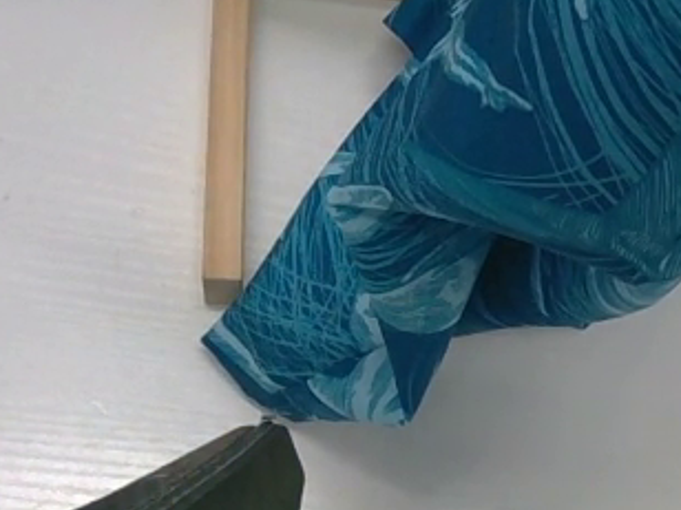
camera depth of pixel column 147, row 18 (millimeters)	384
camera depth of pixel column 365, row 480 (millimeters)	325
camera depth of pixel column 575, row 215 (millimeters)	148
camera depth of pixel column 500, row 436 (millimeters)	336
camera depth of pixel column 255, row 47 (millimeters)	384
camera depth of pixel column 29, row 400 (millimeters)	325
